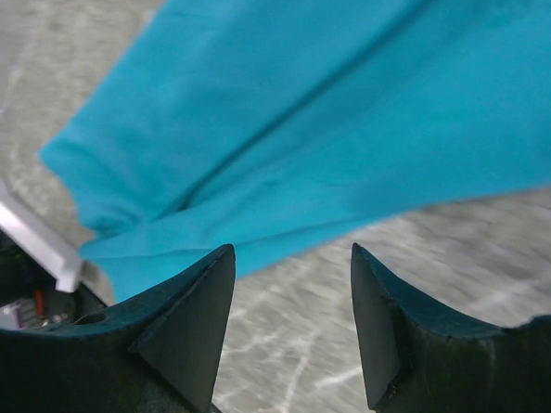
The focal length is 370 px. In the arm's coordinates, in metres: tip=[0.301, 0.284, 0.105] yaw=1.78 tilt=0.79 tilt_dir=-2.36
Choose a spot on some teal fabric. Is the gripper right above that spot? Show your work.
Teal fabric: pixel (269, 122)
Spot straight below the gripper: (363, 211)
Error right in the image ≈ -0.064 m
Error up in the image ≈ 0.053 m
Image right, in the arm's axes = (cos(yaw), sin(yaw)) = (cos(1.78), sin(1.78)) = (-0.208, 0.978)
Image up, in the arm's axes = (-sin(yaw), cos(yaw)) = (-0.978, -0.208)
Move = error right * image right + error up * image up = -0.064 * (-0.208, 0.978) + 0.053 * (-0.978, -0.208) = (-0.039, -0.074) m
Goal = tip + move = (0.301, 0.284) + (-0.039, -0.074) = (0.262, 0.210) m
Length of the move = sqrt((-0.039)^2 + (-0.074)^2) = 0.084 m
Lined up (within 0.02 m)? 0.084 >= 0.02, so no
